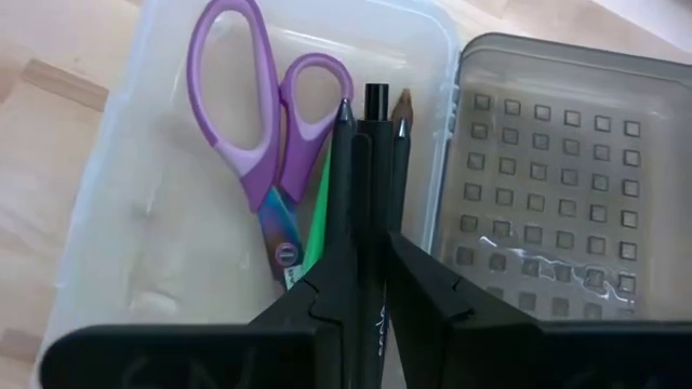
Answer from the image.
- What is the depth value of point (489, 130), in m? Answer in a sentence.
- The distance between the lens and point (489, 130) is 0.190 m.
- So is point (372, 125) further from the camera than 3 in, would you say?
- yes
